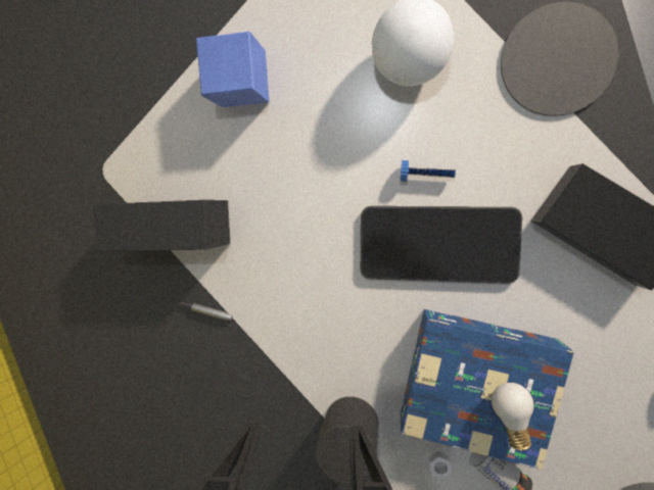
farther target (the box at column 469, row 382, the plug at column 208, row 310) = The plug
the plug at column 208, row 310 to the cylinder at column 338, row 437 straight line = 18 centimeters
true distance the bulb at column 514, row 412 to the phone at column 441, row 243 = 15 centimeters
d(the box at column 469, row 382, the spot at column 648, row 29) = 111 centimeters
the ball at column 412, row 42 z distance from camera = 32 centimeters
spatial distance the bolt at column 423, row 172 to the spot at column 262, row 390 = 27 centimeters
range to the bolt at column 423, row 172 = 38 centimeters
